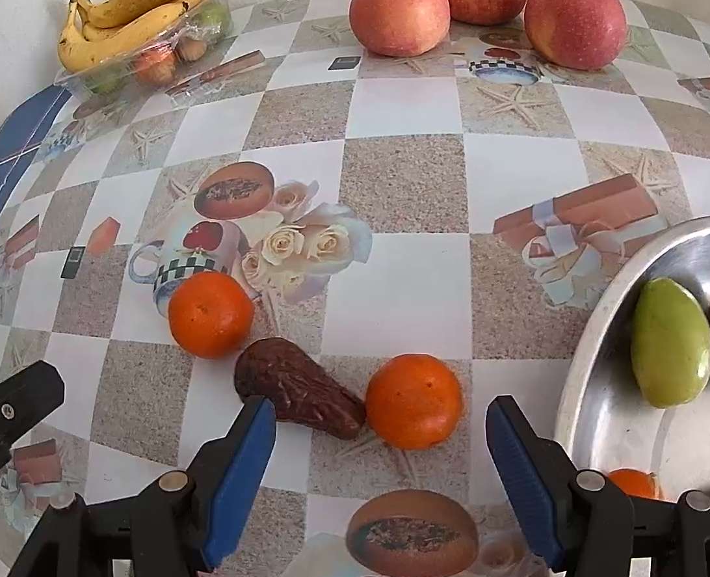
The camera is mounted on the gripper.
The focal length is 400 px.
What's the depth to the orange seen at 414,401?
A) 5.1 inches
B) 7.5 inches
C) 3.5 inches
A)
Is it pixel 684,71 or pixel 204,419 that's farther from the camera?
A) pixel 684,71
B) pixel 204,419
A)
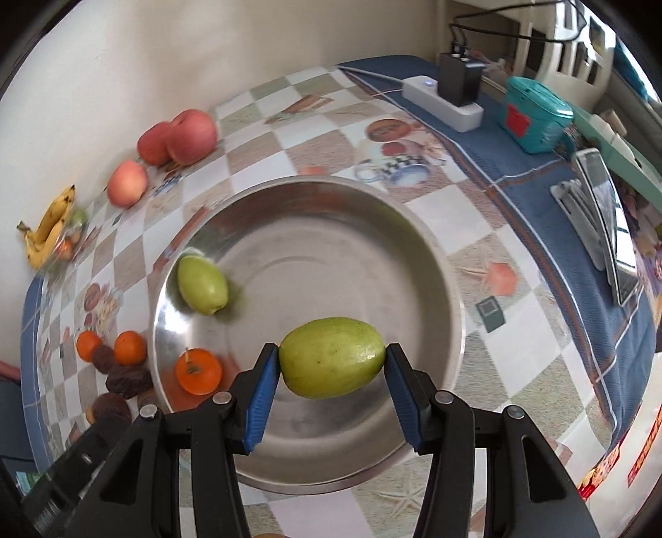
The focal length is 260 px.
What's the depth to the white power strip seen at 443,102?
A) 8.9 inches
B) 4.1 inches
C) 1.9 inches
A)
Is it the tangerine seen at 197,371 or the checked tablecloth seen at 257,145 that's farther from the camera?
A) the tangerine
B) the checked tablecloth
B)
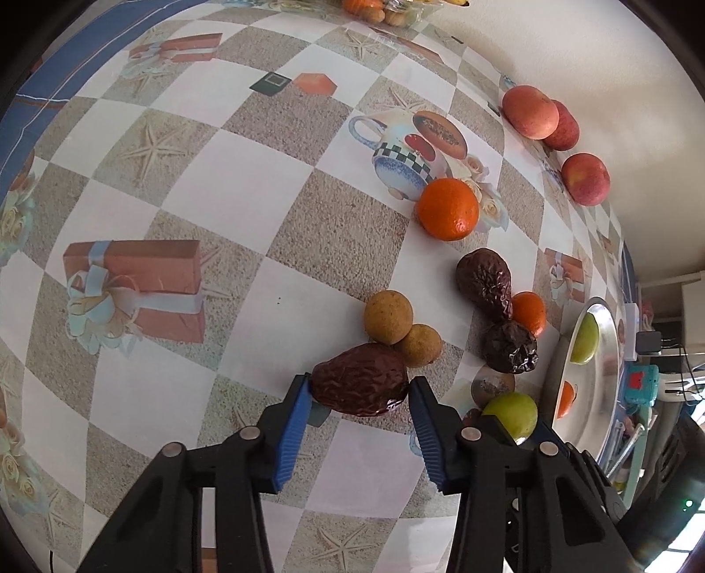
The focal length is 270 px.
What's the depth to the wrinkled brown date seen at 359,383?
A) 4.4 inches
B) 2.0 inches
A)
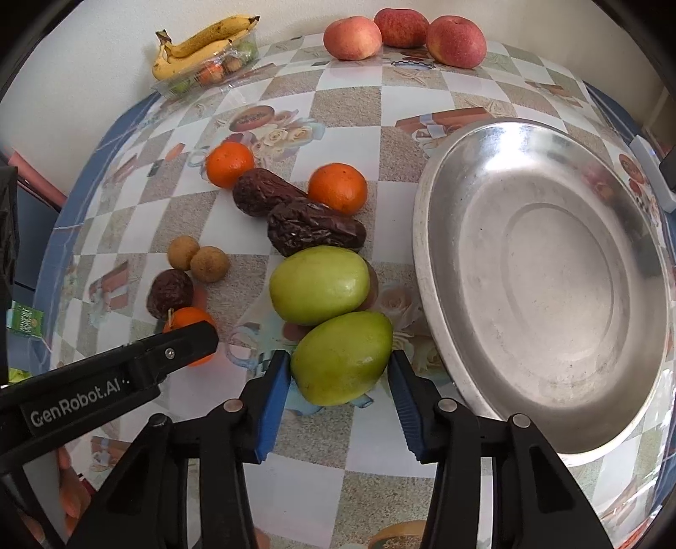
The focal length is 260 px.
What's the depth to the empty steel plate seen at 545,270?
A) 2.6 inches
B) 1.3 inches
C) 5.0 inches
C)
